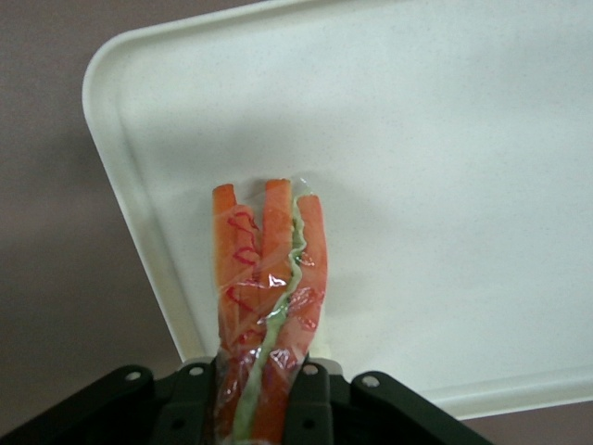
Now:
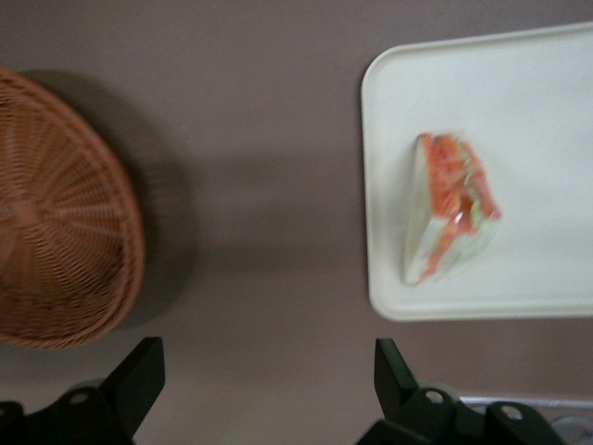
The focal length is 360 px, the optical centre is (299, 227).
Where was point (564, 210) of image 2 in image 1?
[475, 271]
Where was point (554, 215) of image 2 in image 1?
[461, 279]
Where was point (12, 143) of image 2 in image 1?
out of view
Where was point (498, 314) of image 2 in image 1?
hidden
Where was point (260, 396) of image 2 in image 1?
out of view
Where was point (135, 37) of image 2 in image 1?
out of view
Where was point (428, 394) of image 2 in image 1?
on the gripper
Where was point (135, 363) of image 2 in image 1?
on the gripper
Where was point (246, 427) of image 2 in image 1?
out of view
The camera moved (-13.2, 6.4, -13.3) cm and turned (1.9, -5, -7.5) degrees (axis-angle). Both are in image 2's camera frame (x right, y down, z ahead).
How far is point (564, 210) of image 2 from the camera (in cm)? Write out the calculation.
Match in image 1: (475, 271)
Lens distortion: small
With the camera's turn undone = (475, 271) rotated by (-1.9, 5, 7.5) degrees = (508, 312)
Parallax in y = 312 − 210 = 102 px
Pixels from centre = 312 − 227 = 85 px
Depth = (focal length × move down − pixels from centre × move ahead) ÷ parallax = (360 × 6.4 − 85 × (-13.3)) ÷ 102 = (2304 − (-1130.5)) ÷ 102 = 3434.5 ÷ 102 = 33.7 cm
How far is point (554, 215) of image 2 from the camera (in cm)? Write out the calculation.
Match in image 1: (461, 279)
Lens distortion: small
With the camera's turn undone = (461, 279) rotated by (-1.9, 5, 7.5) degrees = (492, 318)
Parallax in y = 318 − 215 = 103 px
Pixels from centre = 318 − 227 = 91 px
Depth = (focal length × move down − pixels from centre × move ahead) ÷ parallax = (360 × 6.4 − 91 × (-13.3)) ÷ 103 = (2304 − (-1210.3)) ÷ 103 = 3514.3 ÷ 103 = 34.1 cm
